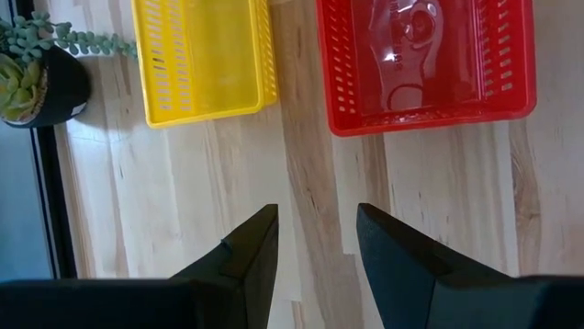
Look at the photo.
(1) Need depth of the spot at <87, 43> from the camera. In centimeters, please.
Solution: About 31.9 cm from the camera.
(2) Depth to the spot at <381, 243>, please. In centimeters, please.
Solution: 8.2 cm or so.
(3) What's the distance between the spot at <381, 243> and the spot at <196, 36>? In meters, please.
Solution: That's roughly 0.292 m.
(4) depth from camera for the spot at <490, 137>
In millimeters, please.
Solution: Somewhere near 220 mm.
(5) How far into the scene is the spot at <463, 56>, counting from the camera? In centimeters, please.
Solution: Somewhere near 22.0 cm.
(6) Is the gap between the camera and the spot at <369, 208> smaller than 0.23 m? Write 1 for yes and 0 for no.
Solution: 1
